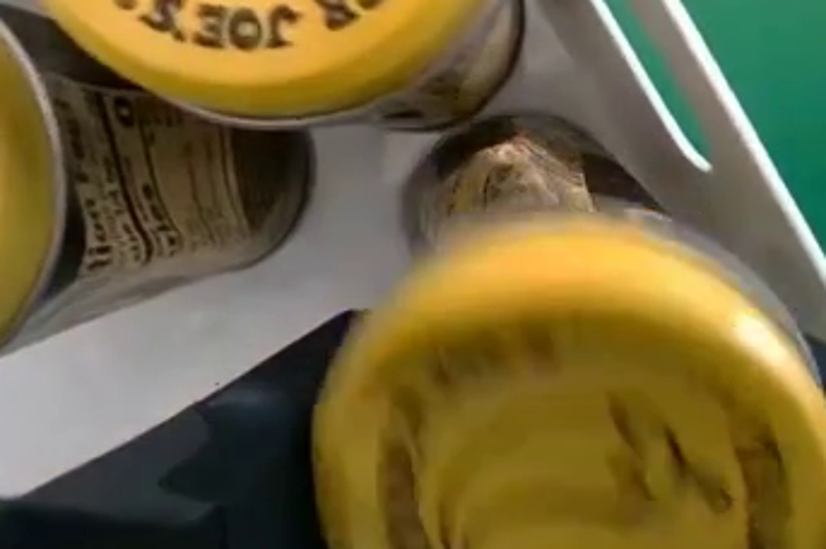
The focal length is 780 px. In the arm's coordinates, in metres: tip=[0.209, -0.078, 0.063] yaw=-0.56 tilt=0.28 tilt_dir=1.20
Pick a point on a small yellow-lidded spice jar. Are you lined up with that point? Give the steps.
Small yellow-lidded spice jar: pixel (576, 424)
Where the gripper would land: (529, 346)
Gap right in the picture ≈ 0.003 m
Gap up in the picture ≈ 0.003 m
Picture right, in the arm's axes = (cos(yaw), sin(yaw)) = (cos(-0.56), sin(-0.56)) = (0.847, -0.531)
Picture up, in the arm's axes = (-sin(yaw), cos(yaw)) = (0.531, 0.847)
Move = gap right * picture right + gap up * picture up = 0.003 * (0.847, -0.531) + 0.003 * (0.531, 0.847) = (0.004, 0.001) m
Goal = tip + move = (0.209, -0.078) + (0.004, 0.001) = (0.213, -0.077) m
Length of the move = sqrt(0.004^2 + 0.001^2) = 0.004 m
Lined up (within 0.02 m)? 0.004 < 0.02, so yes
